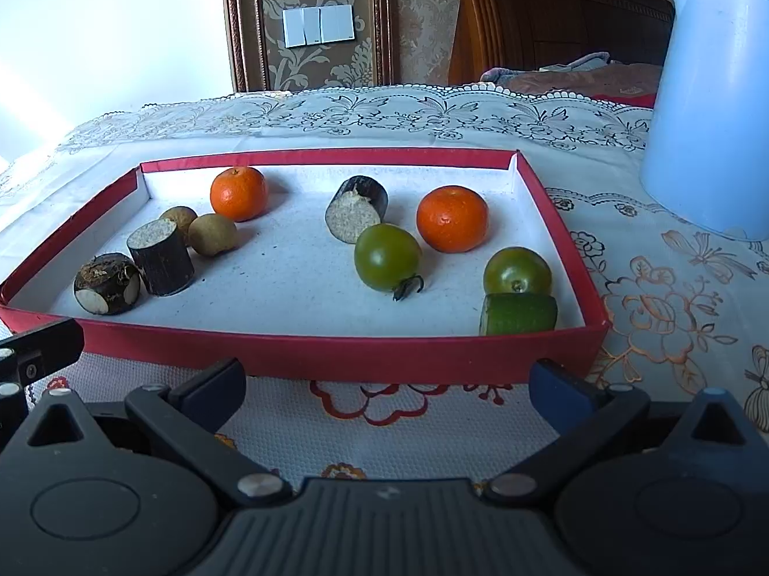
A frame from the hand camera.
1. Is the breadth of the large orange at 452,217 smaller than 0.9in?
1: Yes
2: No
2: No
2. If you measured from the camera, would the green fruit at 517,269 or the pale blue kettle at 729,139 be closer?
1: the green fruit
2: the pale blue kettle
1: the green fruit
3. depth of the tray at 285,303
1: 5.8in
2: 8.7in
2: 8.7in
